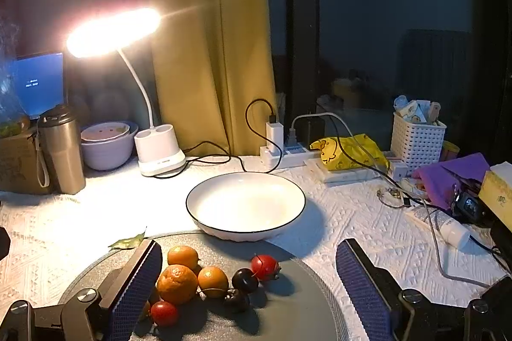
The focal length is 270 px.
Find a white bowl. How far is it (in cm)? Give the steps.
Position in the image: (241, 206)
Edges: (186, 207), (304, 207)
Size in pixels = 304 - 186 = 118 px
True size ≈ 17.2 cm
Distance from the camera = focal length * true size / size in pixels = 270 * 17.2 / 118 = 39.4 cm
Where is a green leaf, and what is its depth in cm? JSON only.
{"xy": [129, 242], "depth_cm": 33.6}
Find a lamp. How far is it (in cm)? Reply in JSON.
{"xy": [101, 35], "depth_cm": 34.1}
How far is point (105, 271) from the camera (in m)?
0.282
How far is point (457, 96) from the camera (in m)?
0.650
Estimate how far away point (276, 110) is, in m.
0.553
